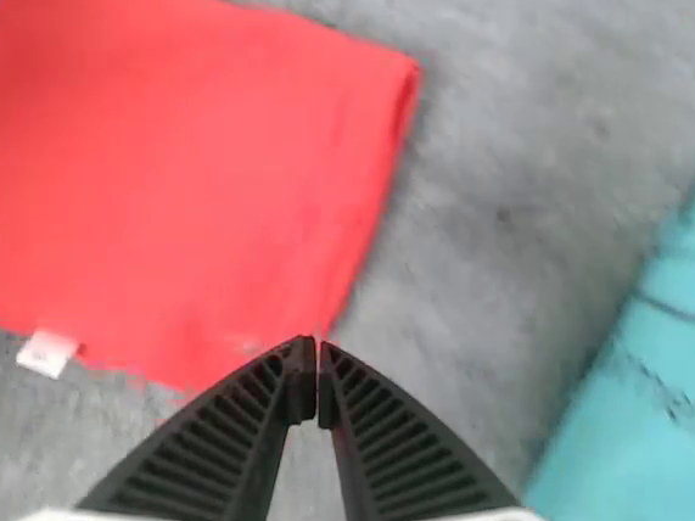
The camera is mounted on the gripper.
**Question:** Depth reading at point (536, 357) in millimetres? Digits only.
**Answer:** 243

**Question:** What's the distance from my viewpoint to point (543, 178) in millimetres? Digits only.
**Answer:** 245

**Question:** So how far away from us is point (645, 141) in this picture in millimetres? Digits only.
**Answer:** 249

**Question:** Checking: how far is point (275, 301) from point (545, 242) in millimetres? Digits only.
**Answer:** 122

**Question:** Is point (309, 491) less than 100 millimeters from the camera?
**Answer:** No.

